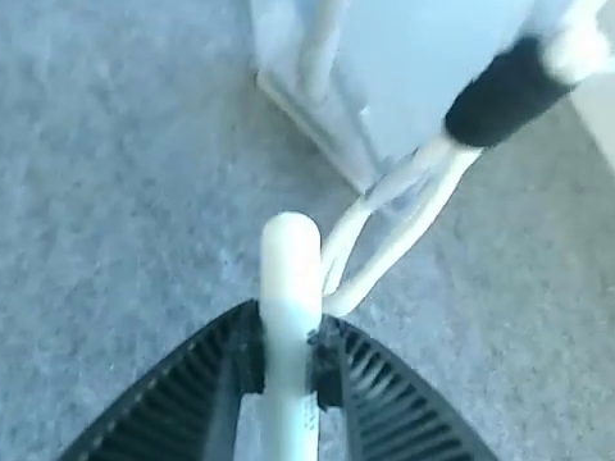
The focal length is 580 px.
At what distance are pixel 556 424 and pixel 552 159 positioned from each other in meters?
0.205

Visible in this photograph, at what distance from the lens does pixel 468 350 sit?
0.998ft

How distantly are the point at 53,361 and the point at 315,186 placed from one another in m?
0.153

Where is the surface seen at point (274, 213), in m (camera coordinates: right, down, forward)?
(-0.016, -0.009, 0.286)

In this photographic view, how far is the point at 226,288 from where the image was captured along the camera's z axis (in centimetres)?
25.5

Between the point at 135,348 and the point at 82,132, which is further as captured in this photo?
the point at 82,132

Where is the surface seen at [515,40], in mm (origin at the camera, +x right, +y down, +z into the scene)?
(50, -46, 137)

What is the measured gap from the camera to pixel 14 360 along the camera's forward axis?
204 mm

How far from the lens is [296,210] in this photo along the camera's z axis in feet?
0.961

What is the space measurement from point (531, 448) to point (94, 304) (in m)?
0.222

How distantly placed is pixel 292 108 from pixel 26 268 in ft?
0.542

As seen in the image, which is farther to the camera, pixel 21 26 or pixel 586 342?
pixel 586 342

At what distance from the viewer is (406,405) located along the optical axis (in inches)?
3.81

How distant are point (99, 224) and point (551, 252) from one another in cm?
28.2

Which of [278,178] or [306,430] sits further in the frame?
[278,178]

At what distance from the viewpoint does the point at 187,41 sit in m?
0.309

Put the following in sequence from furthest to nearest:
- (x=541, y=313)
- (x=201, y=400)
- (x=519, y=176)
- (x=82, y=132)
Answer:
(x=519, y=176) → (x=541, y=313) → (x=82, y=132) → (x=201, y=400)

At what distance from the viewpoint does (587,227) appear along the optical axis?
41.0 centimetres

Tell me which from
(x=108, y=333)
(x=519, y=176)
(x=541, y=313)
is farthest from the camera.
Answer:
(x=519, y=176)

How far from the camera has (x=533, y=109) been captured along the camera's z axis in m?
0.137

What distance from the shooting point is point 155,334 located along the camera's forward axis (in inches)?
9.09

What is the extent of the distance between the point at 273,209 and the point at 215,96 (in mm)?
69

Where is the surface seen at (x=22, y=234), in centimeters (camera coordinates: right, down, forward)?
(-10.9, 0.2, 22.5)
